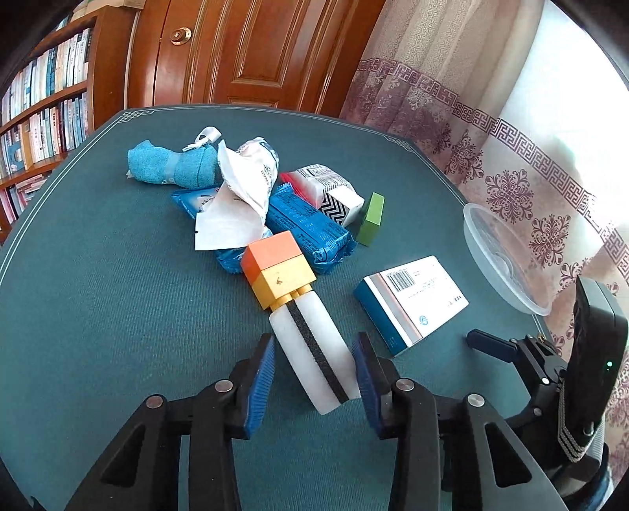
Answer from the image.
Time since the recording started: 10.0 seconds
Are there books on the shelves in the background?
Yes, there are rows of books on the shelves.

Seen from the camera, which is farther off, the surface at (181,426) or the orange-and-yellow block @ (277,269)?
The orange-and-yellow block @ (277,269)

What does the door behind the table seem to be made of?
It seems to be made of wood.

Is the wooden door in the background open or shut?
Shut

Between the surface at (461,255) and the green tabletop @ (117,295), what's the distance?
378 millimetres

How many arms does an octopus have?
Eight arms

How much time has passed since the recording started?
10.0 seconds have passed since the recording started.

